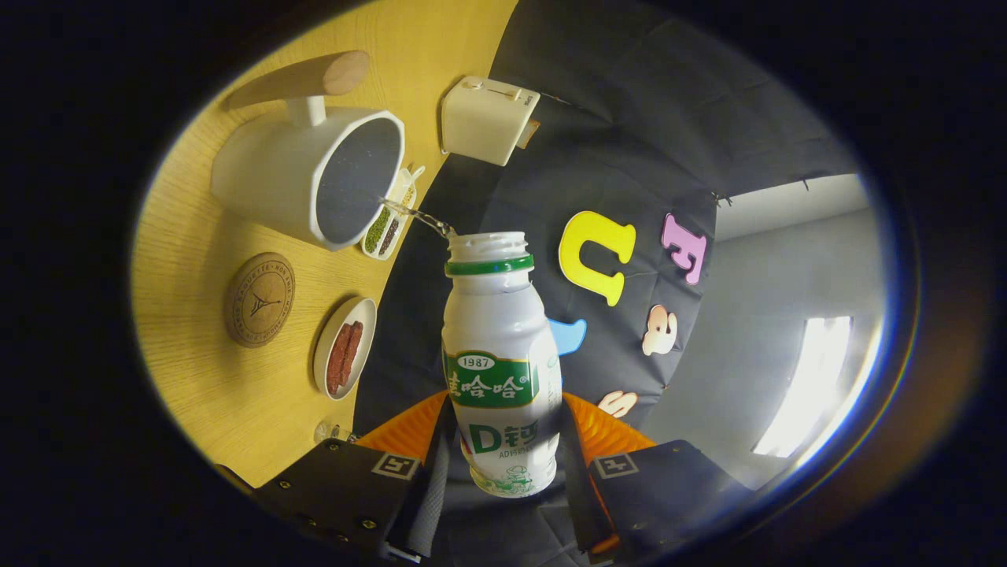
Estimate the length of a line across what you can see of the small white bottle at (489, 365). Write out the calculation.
Physical size ≈ 5.2 cm
Endpoints: (444, 371), (559, 357)
Size in the image = √((559 - 444)² + (371 - 357)²) = 116 px
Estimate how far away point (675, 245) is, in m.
1.040
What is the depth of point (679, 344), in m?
1.077
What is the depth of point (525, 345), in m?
0.101
